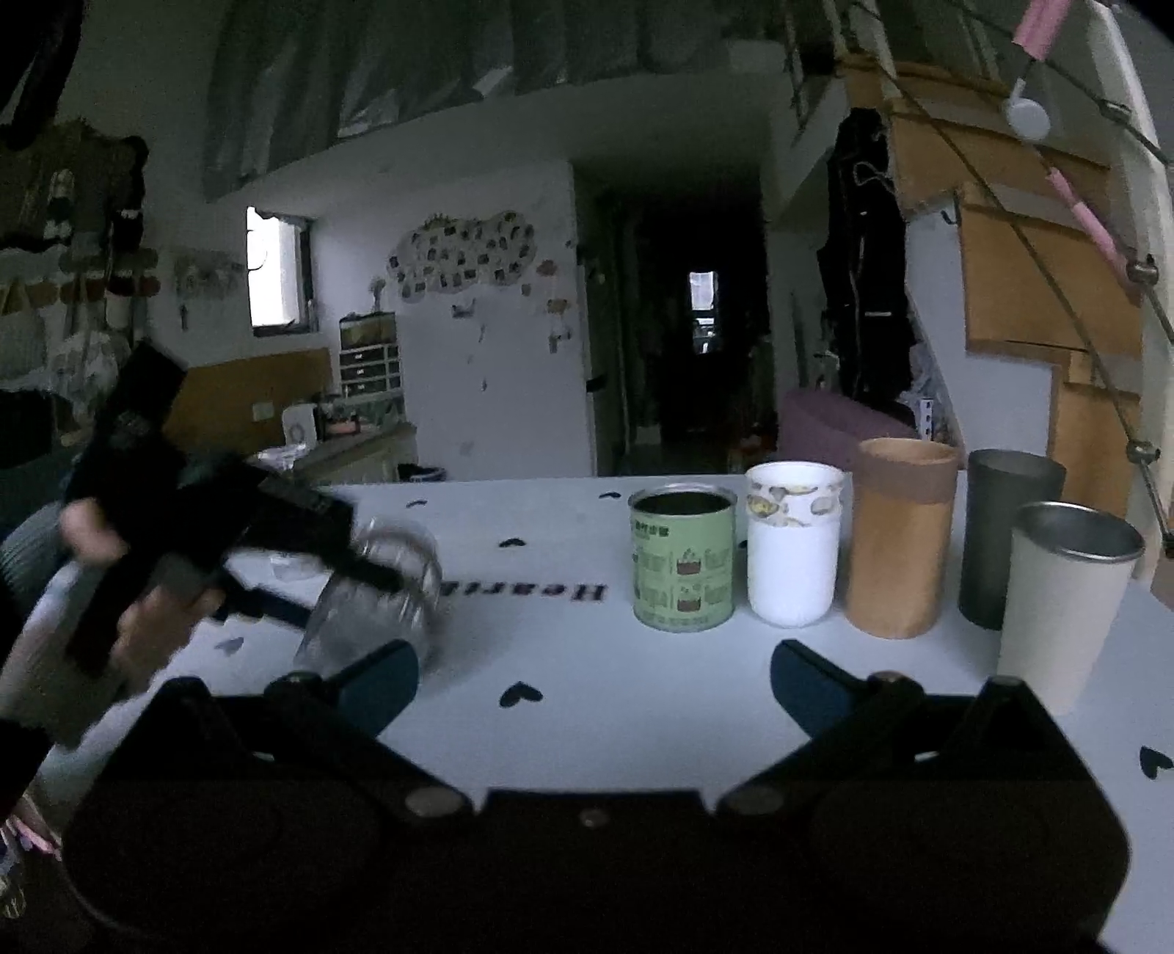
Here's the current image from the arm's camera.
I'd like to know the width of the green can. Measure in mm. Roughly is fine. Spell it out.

Sixty-five millimetres.

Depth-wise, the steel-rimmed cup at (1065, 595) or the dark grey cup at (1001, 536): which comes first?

The steel-rimmed cup.

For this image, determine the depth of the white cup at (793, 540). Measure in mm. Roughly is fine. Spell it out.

Three hundred six millimetres.

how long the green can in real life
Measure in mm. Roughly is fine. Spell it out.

One hundred three millimetres.

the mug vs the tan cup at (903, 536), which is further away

The tan cup.

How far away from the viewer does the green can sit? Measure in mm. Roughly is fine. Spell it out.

Three hundred twenty-nine millimetres.

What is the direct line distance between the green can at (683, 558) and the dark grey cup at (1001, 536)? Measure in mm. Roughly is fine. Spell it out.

Two hundred seven millimetres.

